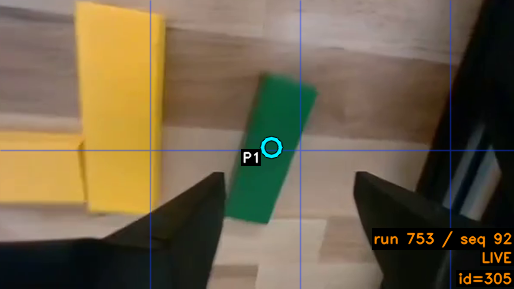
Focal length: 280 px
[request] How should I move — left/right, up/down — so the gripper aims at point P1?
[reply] Left by 0.9 cm / up by 0.3 cm.
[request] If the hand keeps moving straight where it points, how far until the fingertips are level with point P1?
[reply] 2.8 cm.
